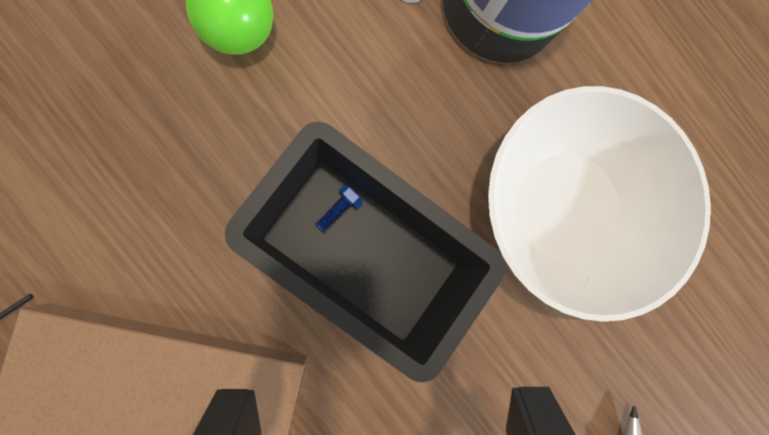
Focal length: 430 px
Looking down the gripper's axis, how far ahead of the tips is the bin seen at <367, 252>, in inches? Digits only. 4.7
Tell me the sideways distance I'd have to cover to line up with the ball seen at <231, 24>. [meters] left: 0.073
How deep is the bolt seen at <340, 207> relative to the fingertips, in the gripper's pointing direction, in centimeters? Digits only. 12.1
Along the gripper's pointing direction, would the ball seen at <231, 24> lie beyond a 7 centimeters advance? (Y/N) Y
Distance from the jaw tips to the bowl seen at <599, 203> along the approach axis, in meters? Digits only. 0.145
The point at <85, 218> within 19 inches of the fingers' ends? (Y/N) Y
